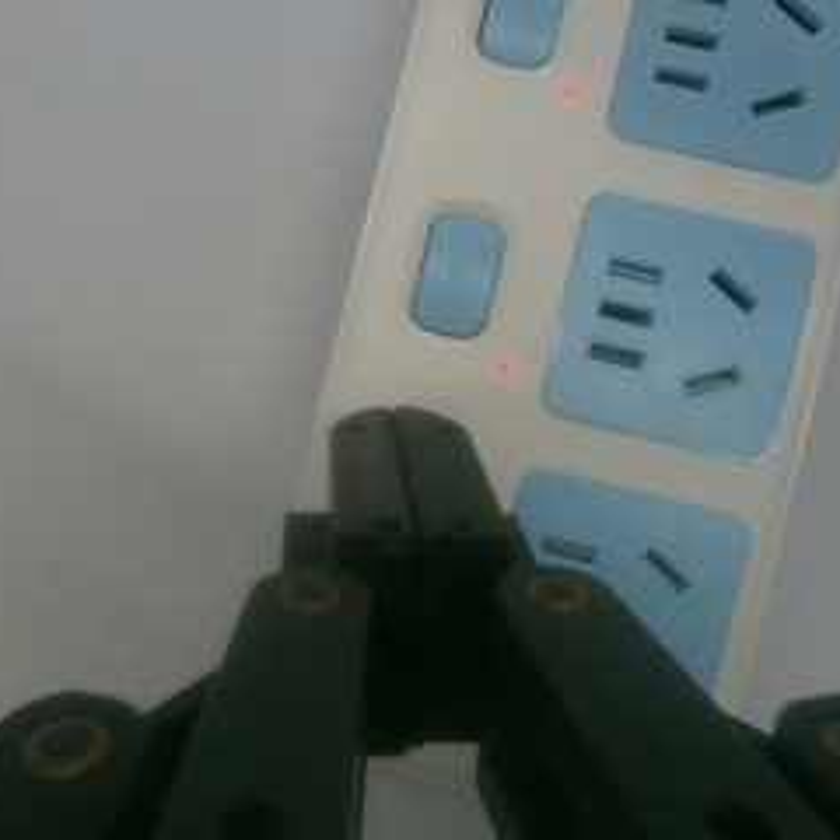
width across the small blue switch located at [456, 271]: 0.4 inches.
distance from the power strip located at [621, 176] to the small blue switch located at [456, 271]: 1.1 inches.
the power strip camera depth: 4.4 inches.
